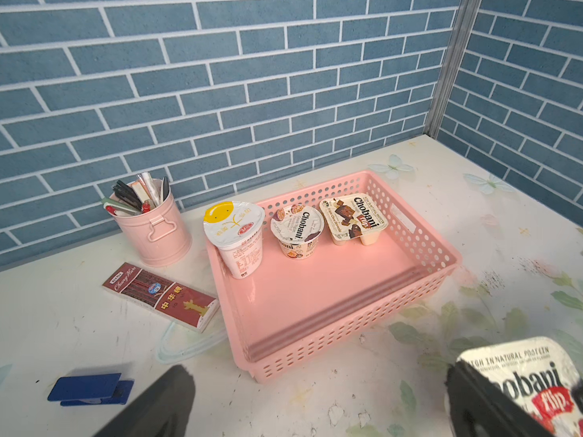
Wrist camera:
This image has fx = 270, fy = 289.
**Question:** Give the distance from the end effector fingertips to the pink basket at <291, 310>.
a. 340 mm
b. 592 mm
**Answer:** a. 340 mm

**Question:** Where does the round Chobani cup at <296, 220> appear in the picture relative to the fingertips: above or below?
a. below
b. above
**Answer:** b. above

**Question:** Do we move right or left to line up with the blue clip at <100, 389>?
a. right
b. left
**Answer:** b. left

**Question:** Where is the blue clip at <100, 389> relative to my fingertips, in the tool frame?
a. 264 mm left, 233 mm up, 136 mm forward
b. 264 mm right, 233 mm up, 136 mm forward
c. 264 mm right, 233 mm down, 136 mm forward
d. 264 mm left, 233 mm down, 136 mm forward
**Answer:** d. 264 mm left, 233 mm down, 136 mm forward

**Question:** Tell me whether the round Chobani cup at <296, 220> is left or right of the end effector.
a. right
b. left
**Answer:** b. left

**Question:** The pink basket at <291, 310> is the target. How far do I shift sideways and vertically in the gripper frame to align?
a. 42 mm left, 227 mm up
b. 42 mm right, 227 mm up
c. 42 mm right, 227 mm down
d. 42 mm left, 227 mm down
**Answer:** d. 42 mm left, 227 mm down

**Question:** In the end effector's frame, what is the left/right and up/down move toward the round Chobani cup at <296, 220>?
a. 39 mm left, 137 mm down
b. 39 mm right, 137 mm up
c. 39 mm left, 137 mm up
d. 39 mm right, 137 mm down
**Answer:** a. 39 mm left, 137 mm down

